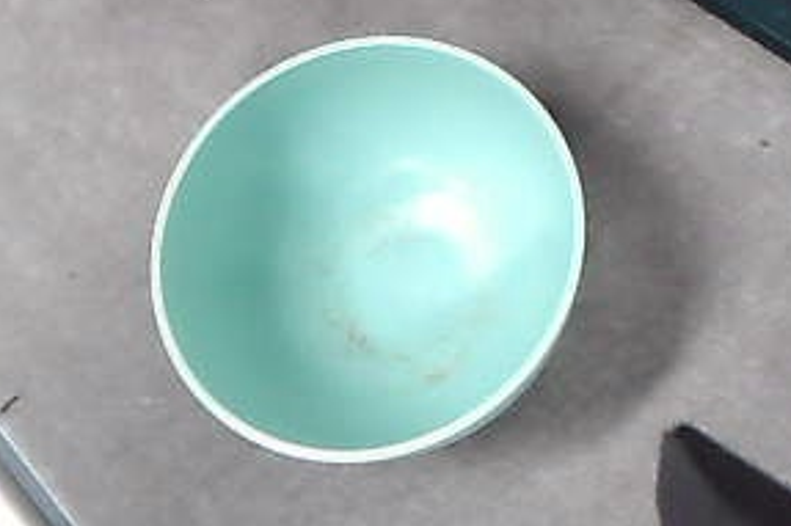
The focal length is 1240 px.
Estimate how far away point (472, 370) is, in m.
0.355
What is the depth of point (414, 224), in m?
0.383
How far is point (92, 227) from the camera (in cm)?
42.2
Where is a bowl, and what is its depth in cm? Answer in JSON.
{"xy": [370, 218], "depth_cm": 38.5}
